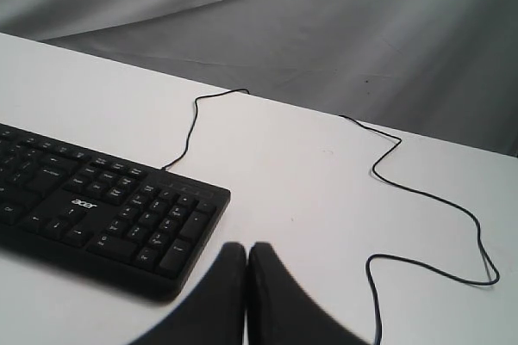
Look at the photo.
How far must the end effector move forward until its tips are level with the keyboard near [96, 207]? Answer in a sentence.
Along the gripper's pointing direction, the keyboard near [96, 207] lies ahead of the fingertips by 24.1 cm.

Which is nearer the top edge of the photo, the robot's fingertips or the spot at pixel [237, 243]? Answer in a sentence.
The spot at pixel [237, 243] is closer to the top edge than the robot's fingertips.

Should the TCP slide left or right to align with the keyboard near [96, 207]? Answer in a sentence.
The keyboard near [96, 207] is positioned to the gripper's left.

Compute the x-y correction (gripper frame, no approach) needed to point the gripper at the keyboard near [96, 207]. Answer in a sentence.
The in-plane displacement from the gripper axis to the keyboard near [96, 207] amounts to 12.6 cm to the left and 8.3 cm down.

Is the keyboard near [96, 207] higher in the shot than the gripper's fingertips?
Yes.

